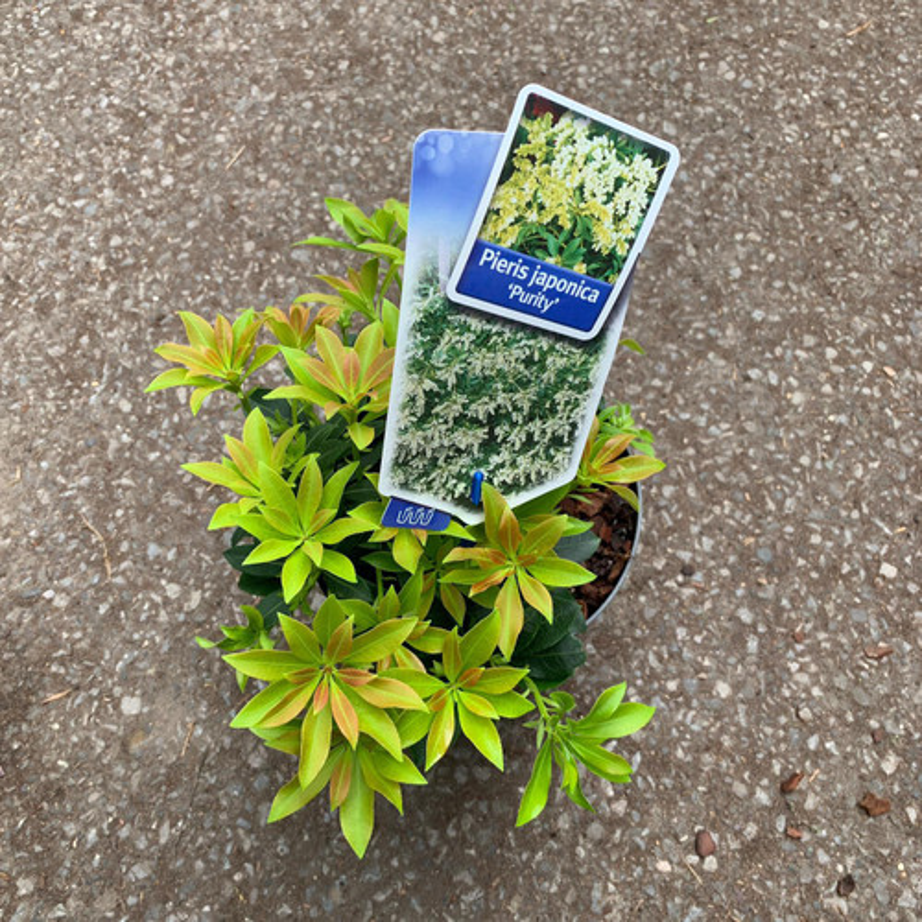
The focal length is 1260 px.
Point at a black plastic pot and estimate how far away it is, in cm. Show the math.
Location: (629, 559)
Edges: (591, 624), (642, 491)
Apparent size = √((642 − 591)² + (624 − 491)²) = 142 px
Real size ≈ 7.2 cm
Distance from the camera = focal length × real size ÷ apparent size = 1260 × 7.2 ÷ 142 = 63.9 cm
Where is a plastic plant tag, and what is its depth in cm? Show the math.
Location: (478, 360)
Edges: (437, 131), (515, 504)
Apparent size = √((515 − 437)² + (504 − 131)²) = 381 px
Real size ≈ 14.3 cm
Distance from the camera = focal length × real size ÷ apparent size = 1260 × 14.3 ÷ 381 = 47.3 cm
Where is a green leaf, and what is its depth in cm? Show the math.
Location: (358, 814)
Edges: (358, 771), (358, 856)
Apparent size = 856 − 771 = 85 px
Real size ≈ 3.4 cm
Distance from the camera = focal length × real size ÷ apparent size = 1260 × 3.4 ÷ 85 = 50.4 cm
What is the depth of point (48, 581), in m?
0.72
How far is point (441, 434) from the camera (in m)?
0.48
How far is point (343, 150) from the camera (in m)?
0.88
